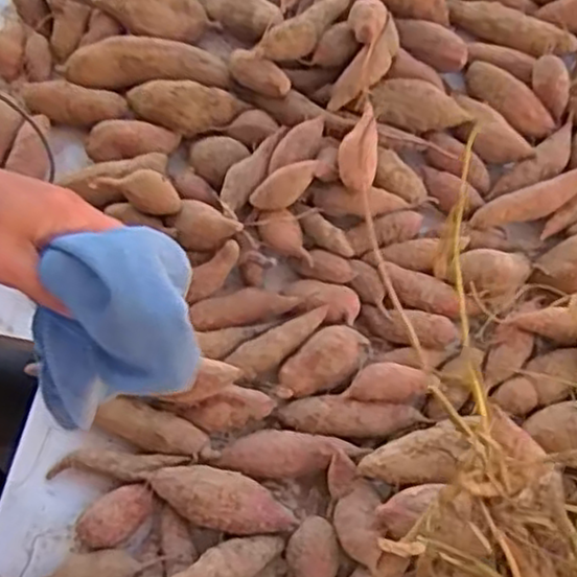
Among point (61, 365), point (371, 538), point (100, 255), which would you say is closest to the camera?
point (100, 255)

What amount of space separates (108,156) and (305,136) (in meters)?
0.217

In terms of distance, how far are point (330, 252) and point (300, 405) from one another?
15.7 cm

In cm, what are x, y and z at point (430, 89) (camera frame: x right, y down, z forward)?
(15.3, -21.4, 82.0)

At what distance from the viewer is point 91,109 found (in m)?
0.843

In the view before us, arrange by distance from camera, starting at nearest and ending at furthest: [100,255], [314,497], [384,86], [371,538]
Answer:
[100,255] < [371,538] < [314,497] < [384,86]

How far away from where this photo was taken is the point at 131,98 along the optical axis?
0.839m

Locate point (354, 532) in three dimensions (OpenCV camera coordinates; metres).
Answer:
(0.057, 0.211, 0.640)

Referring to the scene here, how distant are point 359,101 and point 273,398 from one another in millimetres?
332

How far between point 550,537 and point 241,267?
39.5cm

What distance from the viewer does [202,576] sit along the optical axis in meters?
0.616

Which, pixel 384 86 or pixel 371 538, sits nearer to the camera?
pixel 371 538

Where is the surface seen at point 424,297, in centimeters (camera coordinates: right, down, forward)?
(13.6, 0.9, 74.6)

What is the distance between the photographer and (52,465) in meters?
0.717

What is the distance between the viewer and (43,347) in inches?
18.90

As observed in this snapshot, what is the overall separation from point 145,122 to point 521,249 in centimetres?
42.3

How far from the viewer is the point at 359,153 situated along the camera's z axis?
0.755 metres

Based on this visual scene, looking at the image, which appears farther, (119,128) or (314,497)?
(119,128)

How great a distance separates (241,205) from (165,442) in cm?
24.8

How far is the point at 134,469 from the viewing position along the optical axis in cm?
68.9

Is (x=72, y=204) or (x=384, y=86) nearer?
(x=72, y=204)

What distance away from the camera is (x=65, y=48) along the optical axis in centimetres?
88.4

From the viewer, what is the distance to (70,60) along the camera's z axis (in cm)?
86.4
